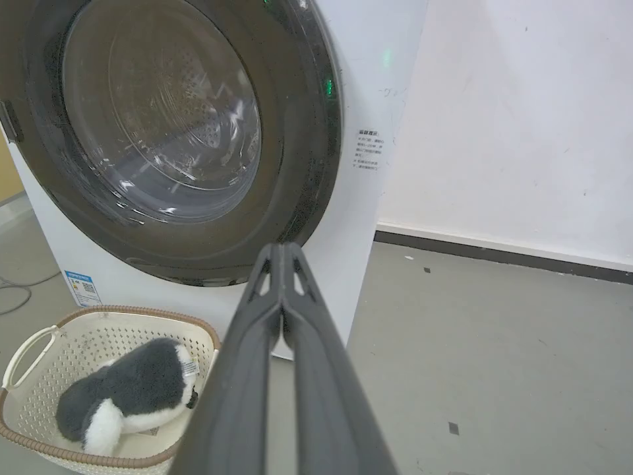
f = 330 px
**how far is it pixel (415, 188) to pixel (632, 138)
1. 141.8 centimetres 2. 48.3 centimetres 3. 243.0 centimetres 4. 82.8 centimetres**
2.

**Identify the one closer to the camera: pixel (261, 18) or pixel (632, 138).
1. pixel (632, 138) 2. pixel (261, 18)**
2.

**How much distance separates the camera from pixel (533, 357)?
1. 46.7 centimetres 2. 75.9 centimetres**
2.

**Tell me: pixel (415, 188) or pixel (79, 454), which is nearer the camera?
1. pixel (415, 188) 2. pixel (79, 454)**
2.

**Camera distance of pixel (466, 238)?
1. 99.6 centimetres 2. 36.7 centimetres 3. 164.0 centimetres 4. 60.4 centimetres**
1.

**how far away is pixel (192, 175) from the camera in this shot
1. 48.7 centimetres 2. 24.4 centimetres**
1.

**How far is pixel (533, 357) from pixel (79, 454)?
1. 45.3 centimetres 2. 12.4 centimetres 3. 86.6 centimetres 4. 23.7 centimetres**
3.

